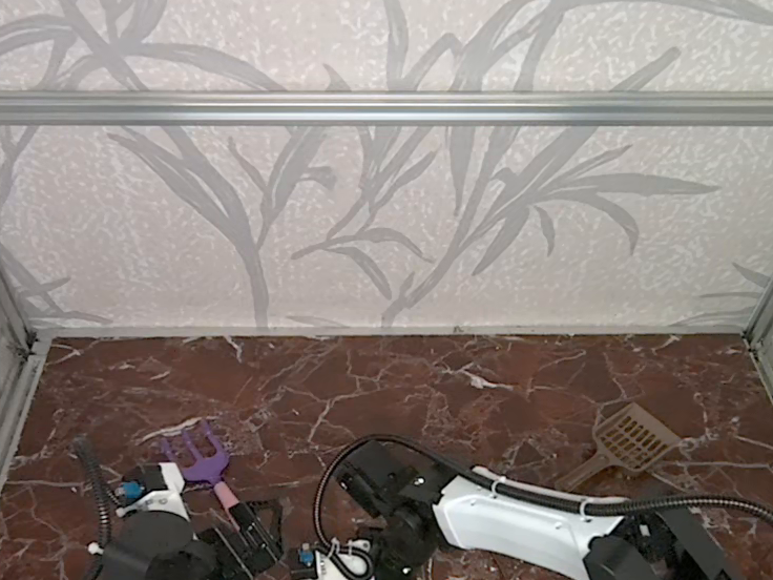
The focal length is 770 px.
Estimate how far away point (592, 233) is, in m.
1.156
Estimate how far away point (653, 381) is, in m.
1.196
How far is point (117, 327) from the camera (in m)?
1.288
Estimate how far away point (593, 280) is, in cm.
122.7
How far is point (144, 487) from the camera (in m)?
0.723
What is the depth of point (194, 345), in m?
1.241
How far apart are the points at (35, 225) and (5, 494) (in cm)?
39.1
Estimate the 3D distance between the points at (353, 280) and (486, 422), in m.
0.307
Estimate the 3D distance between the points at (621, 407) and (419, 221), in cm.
40.6
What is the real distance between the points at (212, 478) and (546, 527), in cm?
57.6
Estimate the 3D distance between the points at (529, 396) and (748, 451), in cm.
31.8
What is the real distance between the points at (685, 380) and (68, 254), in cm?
96.3
